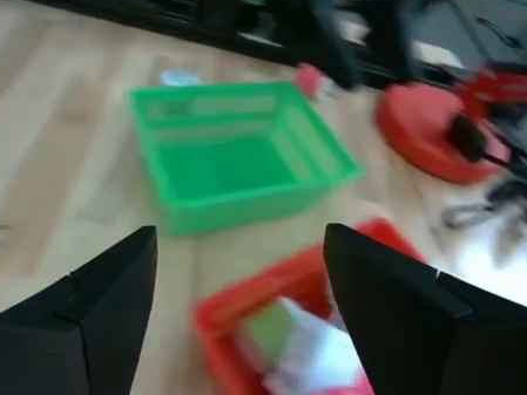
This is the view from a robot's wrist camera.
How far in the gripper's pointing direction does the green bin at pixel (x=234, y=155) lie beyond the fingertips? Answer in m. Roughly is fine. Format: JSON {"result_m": 0.23}
